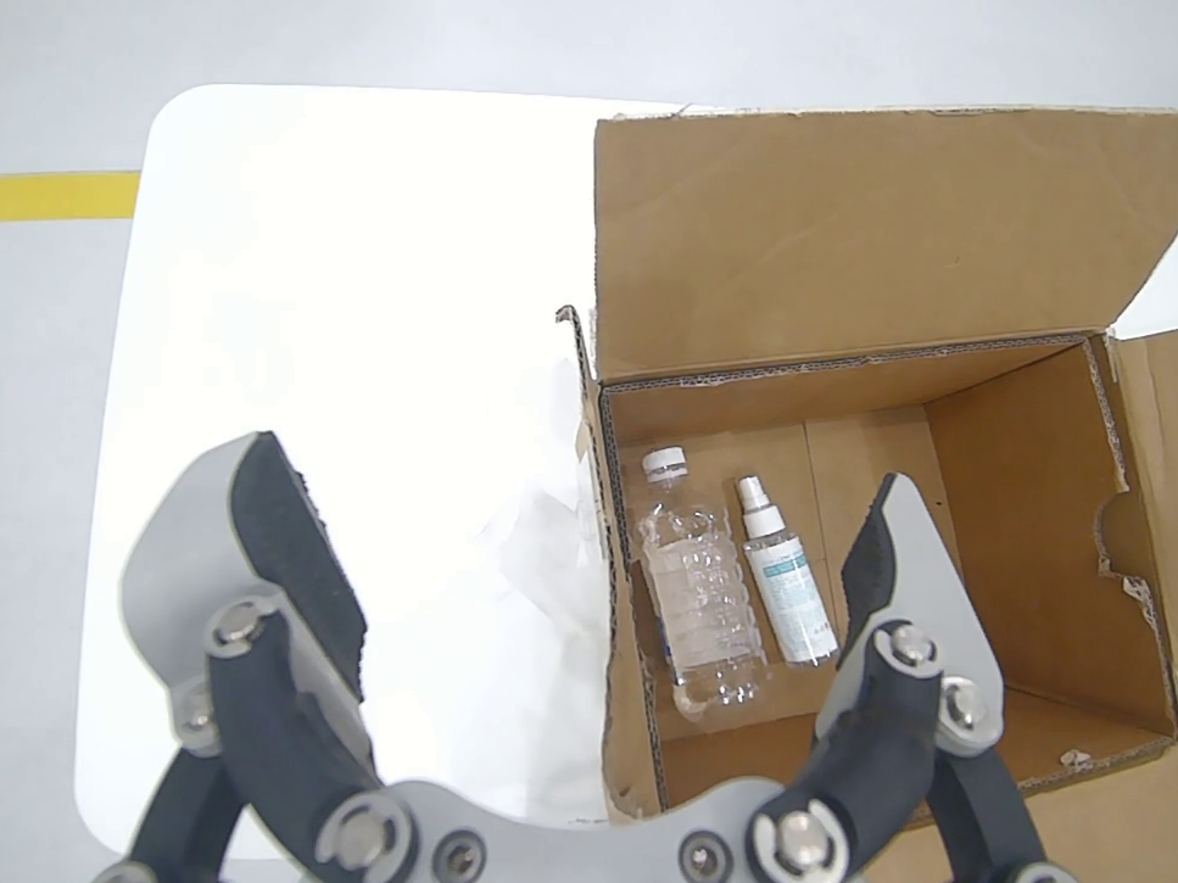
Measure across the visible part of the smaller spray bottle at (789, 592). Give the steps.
Actual size ≈ 14.0 cm
Endpoints: (746, 476), (816, 664)
Size in the image = √((816 - 746)² + (664 - 476)²) = 201 px
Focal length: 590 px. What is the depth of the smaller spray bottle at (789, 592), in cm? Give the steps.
Depth = focal length × actual size / size in the image = 590 × 14.0 / 201 = 41.1 cm
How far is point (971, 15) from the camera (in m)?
1.358
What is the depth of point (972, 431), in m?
0.430
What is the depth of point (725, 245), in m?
0.248
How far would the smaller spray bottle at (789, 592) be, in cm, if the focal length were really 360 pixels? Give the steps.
Depth = focal length × actual size / size in the image = 360 × 14.0 / 201 = 25.1 cm
